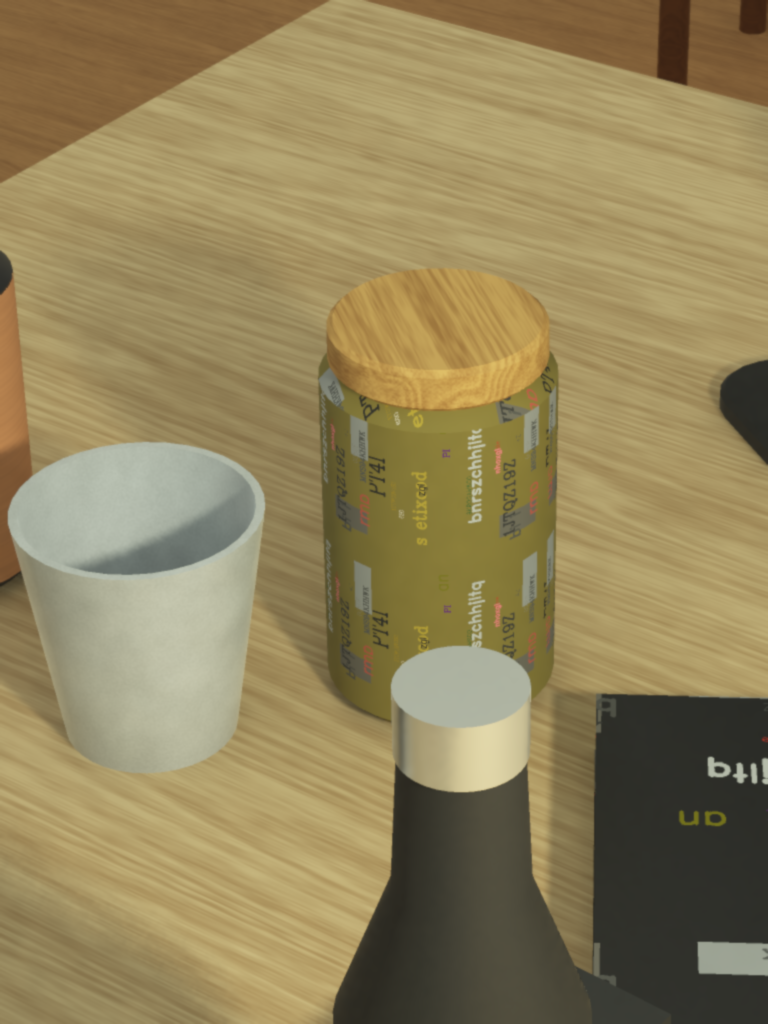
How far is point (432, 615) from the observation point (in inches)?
38.41

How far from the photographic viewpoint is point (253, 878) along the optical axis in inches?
37.16

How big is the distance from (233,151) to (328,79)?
91 mm

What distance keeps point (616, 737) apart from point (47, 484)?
20.7 cm

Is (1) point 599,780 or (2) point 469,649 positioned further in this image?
(1) point 599,780

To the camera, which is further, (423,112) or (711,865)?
(423,112)

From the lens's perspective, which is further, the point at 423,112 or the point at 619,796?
the point at 423,112

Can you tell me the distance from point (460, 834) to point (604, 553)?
467 mm

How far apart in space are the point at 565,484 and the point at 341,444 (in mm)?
199

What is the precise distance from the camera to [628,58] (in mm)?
3012

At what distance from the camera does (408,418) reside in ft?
3.08

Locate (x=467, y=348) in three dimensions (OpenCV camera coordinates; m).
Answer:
(0.027, -0.052, 0.943)

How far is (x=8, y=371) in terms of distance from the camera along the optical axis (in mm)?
1046

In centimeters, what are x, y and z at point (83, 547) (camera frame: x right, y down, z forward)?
(-10.2, 1.2, 100.9)

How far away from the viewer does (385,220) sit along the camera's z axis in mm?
1330

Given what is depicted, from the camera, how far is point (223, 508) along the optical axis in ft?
3.28

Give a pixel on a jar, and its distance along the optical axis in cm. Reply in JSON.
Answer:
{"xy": [437, 476], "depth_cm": 94.7}

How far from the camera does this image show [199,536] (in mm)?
1011
